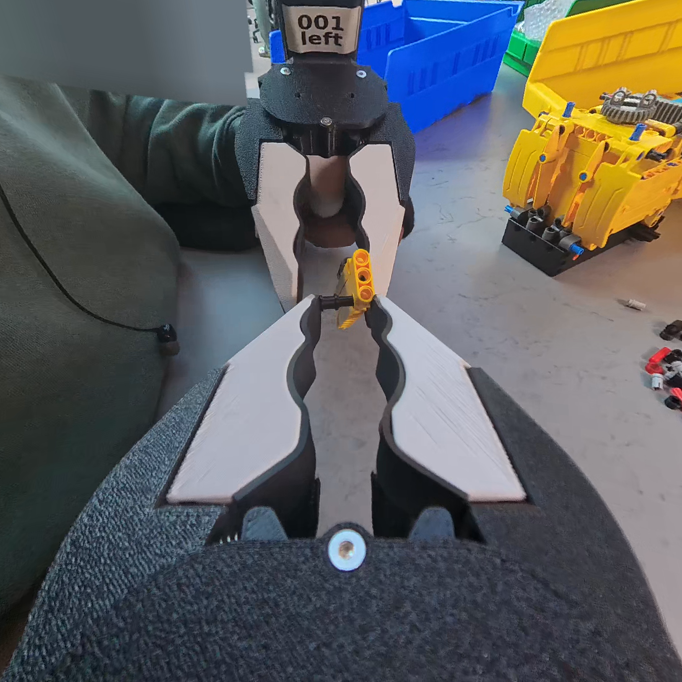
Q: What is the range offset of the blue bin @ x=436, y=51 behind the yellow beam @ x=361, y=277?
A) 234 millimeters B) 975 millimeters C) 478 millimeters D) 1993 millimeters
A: A) 234 millimeters
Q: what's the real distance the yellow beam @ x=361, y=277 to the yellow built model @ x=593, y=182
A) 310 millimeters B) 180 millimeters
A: B) 180 millimeters
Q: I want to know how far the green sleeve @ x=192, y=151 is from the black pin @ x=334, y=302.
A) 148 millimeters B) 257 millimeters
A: B) 257 millimeters
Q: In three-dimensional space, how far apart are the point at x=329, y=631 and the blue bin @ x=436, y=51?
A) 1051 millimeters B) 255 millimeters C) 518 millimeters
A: C) 518 millimeters
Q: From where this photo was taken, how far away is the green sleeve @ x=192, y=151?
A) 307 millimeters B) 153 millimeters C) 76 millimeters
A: A) 307 millimeters
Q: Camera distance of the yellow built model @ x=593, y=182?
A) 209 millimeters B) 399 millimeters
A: A) 209 millimeters
